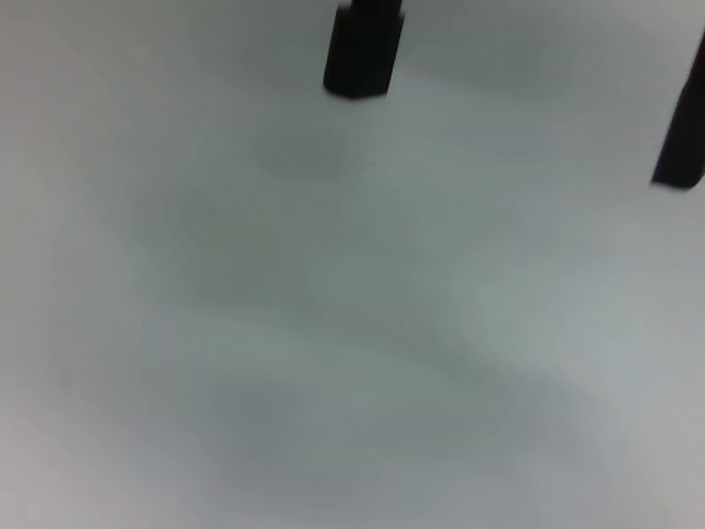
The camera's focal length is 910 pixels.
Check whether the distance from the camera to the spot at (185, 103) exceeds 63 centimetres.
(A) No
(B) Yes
(A)
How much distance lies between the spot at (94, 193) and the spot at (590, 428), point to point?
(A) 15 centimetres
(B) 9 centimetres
(A)
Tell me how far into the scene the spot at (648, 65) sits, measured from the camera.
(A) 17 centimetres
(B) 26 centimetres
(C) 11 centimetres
(B)
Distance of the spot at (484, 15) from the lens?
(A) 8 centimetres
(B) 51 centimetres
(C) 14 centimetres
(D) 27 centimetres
(D)
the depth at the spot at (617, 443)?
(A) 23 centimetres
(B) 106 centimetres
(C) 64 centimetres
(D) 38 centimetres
(A)
